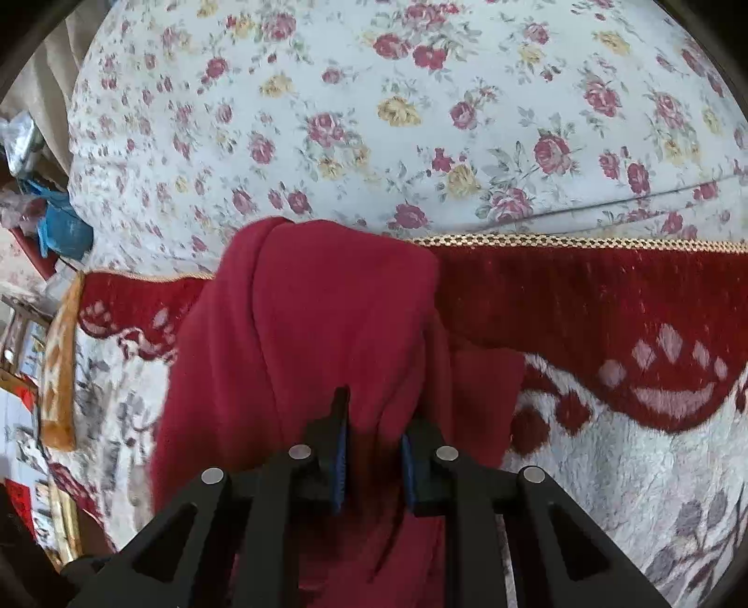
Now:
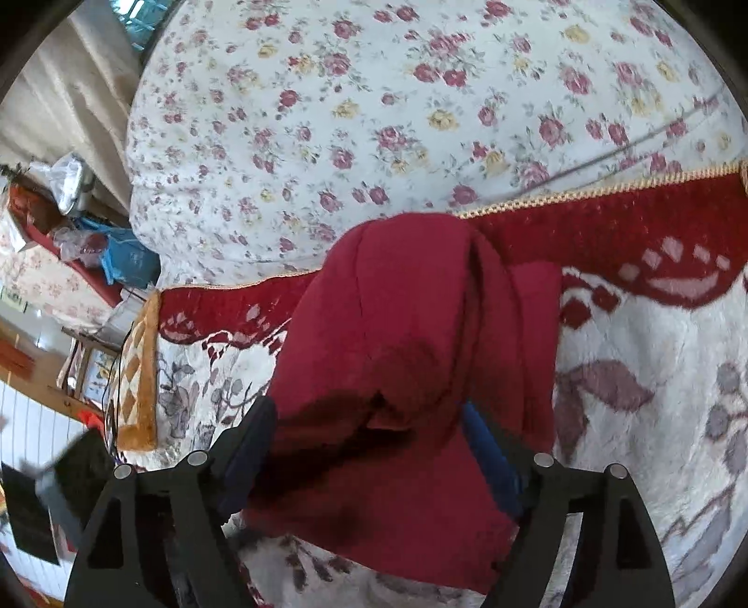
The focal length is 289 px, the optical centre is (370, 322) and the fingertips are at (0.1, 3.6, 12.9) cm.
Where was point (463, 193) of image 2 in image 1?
[408, 214]
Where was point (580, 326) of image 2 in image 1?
[530, 453]
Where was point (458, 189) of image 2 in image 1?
[402, 208]
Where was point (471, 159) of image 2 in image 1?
[427, 172]
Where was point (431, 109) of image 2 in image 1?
[386, 95]
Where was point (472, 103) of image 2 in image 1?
[446, 94]
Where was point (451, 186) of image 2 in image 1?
[394, 203]
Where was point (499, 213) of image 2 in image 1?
[453, 247]
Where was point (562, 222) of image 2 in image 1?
[536, 277]
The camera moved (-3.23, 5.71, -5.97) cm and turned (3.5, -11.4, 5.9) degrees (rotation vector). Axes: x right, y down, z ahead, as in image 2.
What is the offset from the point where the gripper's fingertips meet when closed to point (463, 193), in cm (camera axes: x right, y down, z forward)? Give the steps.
In image 1: (408, 214)
Lens distortion: too large to triangulate
Estimated depth ≈ 25.8 cm
Right of the camera ≈ 9.3 cm
Down from the camera ≈ -12.9 cm
From the fingertips = (right, down, depth) − fingertips = (9.3, -12.9, 25.8) − (0.1, 3.6, 12.9) = (9.2, -16.5, 12.9) cm
Would closing now pinch that exact spot? no
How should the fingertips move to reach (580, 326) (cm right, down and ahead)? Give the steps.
In image 1: (530, 453)
Lens distortion: too large to triangulate
Estimated depth ≈ 15.2 cm
Right of the camera ≈ 13.8 cm
Down from the camera ≈ 0.3 cm
From the fingertips = (right, down, depth) − fingertips = (13.8, 0.3, 15.2) − (0.1, 3.6, 12.9) = (13.7, -3.3, 2.3) cm
Would closing now pinch that exact spot? no
